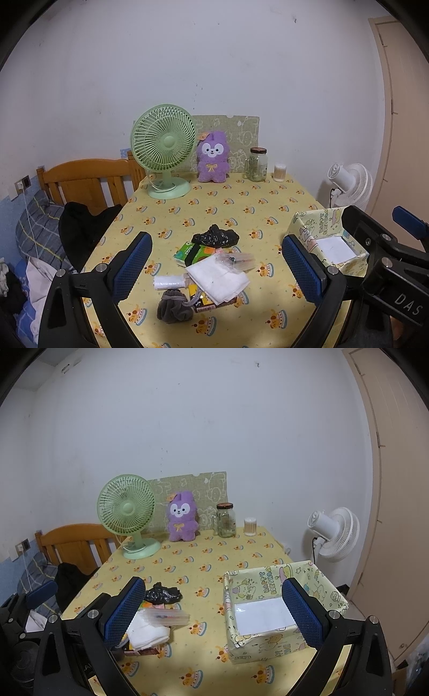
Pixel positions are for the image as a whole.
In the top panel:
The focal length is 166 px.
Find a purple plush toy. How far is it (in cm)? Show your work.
Pixel: (212, 160)
Opposite edges: (212, 131), (214, 182)
Apparent size = sqrt((214 - 212)^2 + (182 - 131)^2) = 51 px
True size ≈ 22.2 cm
Depth = focal length * true size / apparent size = 166 * 22.2 / 51 = 72.3 cm
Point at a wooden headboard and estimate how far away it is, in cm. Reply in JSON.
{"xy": [86, 182], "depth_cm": 73.2}
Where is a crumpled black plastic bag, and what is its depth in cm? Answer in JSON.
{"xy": [216, 235], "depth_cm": 35.0}
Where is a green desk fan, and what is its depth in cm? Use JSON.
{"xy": [163, 149], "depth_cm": 45.5}
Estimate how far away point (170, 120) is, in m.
0.445
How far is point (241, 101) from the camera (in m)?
0.665
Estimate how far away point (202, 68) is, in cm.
58.9
